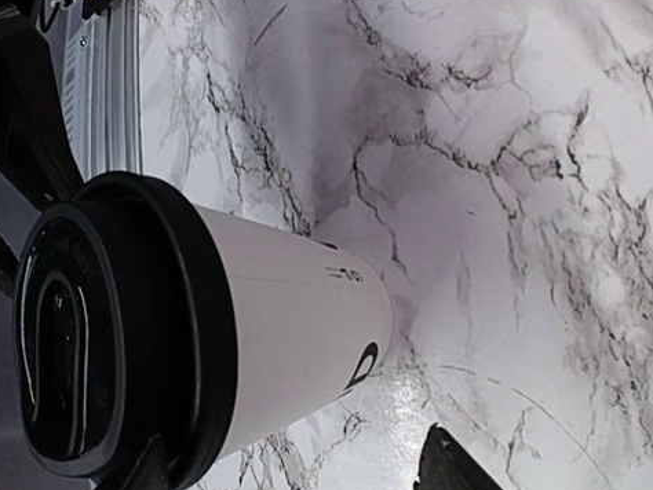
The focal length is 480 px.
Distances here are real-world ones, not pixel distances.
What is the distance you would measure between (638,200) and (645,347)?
0.163ft

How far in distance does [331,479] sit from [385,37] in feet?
0.66

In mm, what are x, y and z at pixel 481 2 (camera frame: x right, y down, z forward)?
(66, -99, 173)

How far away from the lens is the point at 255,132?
0.24 meters

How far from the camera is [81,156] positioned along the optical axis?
35.0cm

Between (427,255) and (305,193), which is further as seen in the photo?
(305,193)

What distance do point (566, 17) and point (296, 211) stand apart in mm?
145

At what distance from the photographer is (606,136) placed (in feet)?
0.48

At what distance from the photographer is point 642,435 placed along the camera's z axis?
131mm

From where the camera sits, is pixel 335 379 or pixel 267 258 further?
pixel 335 379

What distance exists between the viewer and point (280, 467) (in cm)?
21.5

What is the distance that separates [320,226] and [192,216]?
0.11m

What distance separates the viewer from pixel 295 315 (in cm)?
12.2

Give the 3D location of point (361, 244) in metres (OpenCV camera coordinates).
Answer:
(0.015, 0.000, 0.199)

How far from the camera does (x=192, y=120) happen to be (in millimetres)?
268

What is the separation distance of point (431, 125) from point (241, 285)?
115 mm

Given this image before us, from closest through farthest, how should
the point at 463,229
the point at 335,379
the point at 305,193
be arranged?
the point at 335,379 → the point at 463,229 → the point at 305,193

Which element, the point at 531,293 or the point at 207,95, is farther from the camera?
the point at 207,95

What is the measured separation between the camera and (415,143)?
188 mm

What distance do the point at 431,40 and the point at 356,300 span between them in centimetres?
11.3

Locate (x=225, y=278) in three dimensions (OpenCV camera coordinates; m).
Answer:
(-0.022, 0.007, 0.100)

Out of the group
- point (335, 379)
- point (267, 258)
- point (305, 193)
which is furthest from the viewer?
point (305, 193)

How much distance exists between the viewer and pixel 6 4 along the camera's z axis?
0.430 feet
